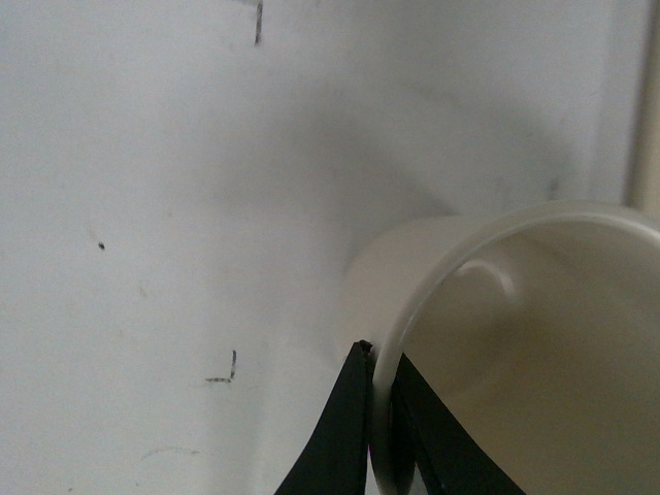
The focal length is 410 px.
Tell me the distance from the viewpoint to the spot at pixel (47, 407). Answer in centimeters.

Maybe 18.2 cm.

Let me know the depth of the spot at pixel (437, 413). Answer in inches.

It's 2.9 in away.

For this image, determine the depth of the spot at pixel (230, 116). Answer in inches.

I'd estimate 7.0 in.

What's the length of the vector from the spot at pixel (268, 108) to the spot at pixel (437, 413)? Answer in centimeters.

Roughly 14.5 cm in a straight line.

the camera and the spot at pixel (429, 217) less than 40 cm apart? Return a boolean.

true

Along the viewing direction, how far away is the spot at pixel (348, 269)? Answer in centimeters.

Somewhere near 17.9 cm.

